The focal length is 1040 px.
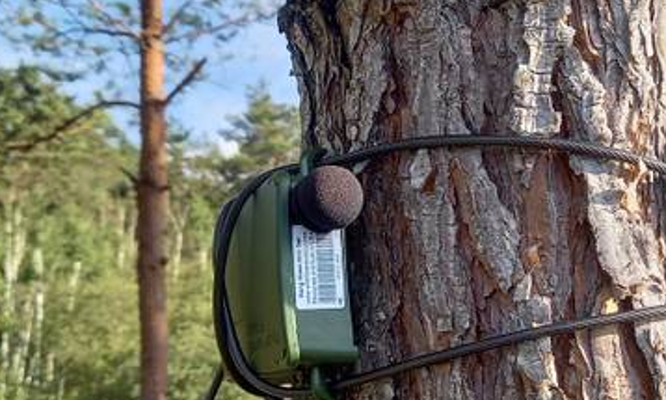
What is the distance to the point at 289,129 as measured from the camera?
849 inches

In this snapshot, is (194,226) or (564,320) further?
(194,226)

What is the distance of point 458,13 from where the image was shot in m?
0.93

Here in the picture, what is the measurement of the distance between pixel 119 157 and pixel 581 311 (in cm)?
1832

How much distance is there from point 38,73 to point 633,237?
7316mm

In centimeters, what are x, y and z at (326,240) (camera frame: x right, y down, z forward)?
(-1, 4, 92)

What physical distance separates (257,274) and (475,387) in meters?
0.23

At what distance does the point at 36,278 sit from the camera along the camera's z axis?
24.7 meters

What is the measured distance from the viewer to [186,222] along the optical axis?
1089 inches

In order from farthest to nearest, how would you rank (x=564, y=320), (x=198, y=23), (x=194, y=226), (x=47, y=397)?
(x=194, y=226) > (x=47, y=397) > (x=198, y=23) > (x=564, y=320)

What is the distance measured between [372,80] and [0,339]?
82.9 feet

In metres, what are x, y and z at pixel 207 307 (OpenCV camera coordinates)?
(-2.32, 2.01, 19.32)

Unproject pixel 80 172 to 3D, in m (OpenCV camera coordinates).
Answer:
(-4.37, -0.48, 18.29)

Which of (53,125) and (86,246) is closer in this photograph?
(53,125)

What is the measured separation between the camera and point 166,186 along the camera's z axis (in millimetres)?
7072

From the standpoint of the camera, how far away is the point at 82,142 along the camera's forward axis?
1191 centimetres

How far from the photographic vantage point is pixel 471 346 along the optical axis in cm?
85

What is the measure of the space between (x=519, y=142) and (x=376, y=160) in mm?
136

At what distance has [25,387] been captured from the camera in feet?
69.7

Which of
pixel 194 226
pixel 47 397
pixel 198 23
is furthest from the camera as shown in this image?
pixel 194 226

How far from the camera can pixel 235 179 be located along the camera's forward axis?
15391 mm

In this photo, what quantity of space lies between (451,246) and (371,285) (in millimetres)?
87

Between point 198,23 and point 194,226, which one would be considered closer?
point 198,23
